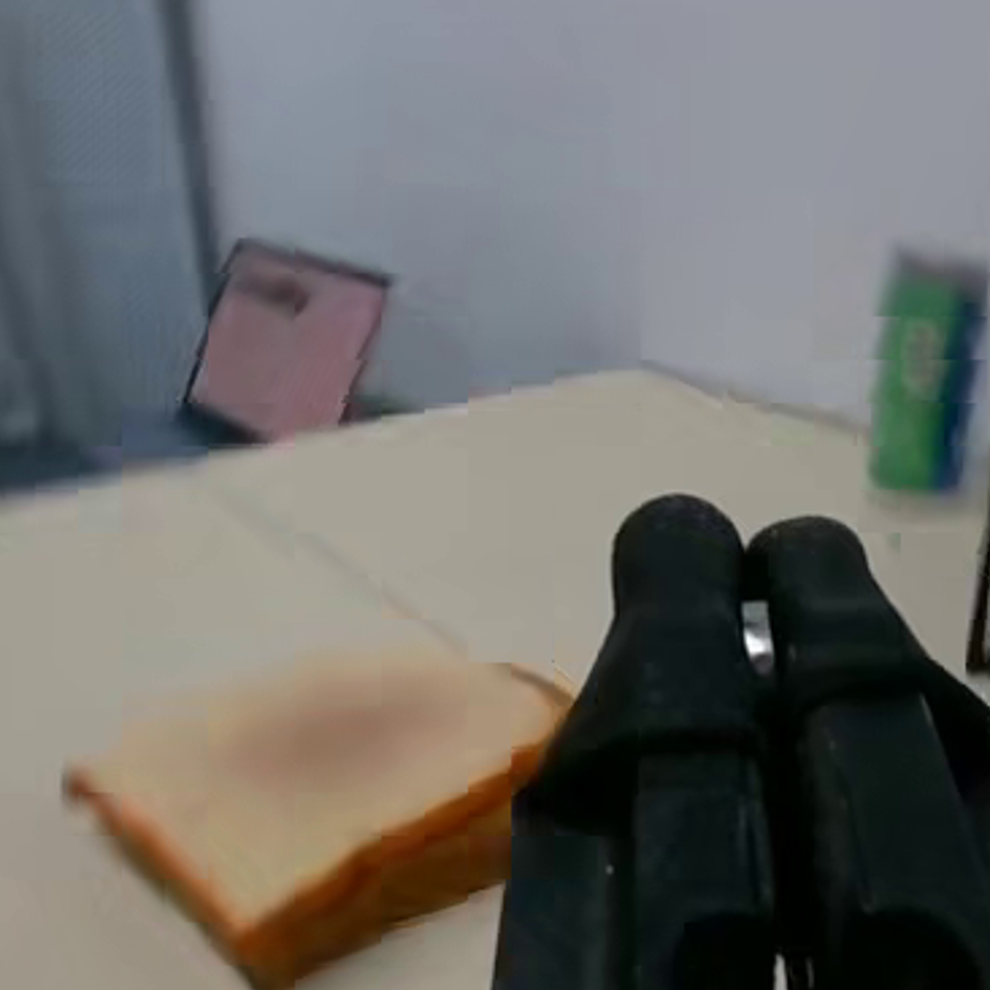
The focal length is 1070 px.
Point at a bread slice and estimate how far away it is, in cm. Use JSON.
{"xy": [312, 807], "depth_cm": 30.3}
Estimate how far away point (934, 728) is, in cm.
6.8
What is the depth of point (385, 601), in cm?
48.7
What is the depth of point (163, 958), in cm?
28.9
